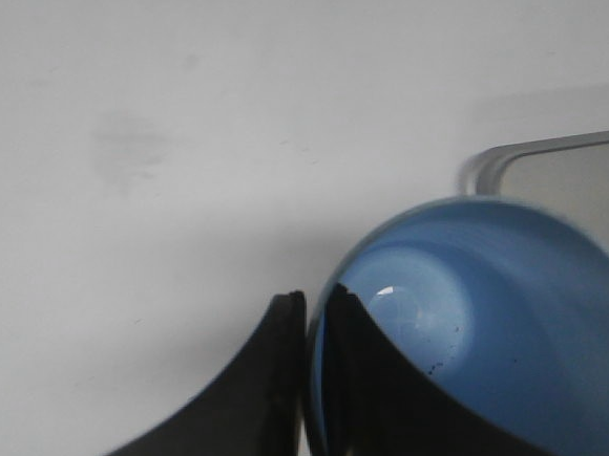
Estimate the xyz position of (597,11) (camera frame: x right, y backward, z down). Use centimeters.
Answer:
(18.7, -32.3, -13.9)

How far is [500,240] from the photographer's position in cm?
17.3

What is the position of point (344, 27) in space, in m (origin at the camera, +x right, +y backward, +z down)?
(0.024, -0.303, -0.119)

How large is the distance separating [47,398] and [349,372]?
238mm

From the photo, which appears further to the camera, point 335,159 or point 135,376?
point 335,159

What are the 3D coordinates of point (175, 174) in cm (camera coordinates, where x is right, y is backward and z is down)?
(-7.1, -28.5, -3.0)

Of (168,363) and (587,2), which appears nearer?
(168,363)

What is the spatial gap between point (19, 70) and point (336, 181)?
181 mm

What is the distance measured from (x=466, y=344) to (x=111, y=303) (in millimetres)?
183

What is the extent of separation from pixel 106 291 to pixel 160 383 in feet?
0.182

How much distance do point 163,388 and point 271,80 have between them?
0.587 ft

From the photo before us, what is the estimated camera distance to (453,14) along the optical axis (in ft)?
1.022

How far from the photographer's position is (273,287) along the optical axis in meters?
0.287

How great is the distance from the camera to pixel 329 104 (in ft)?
0.979

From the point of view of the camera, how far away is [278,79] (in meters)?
0.296

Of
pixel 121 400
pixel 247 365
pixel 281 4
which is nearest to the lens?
pixel 247 365

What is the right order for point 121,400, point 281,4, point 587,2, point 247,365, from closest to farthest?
point 247,365 → point 121,400 → point 281,4 → point 587,2

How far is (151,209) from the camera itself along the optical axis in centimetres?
28.2

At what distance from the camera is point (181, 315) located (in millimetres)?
280

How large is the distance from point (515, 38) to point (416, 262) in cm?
19.9

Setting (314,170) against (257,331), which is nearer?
(257,331)

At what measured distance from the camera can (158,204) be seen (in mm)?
282

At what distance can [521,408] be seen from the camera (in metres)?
0.166
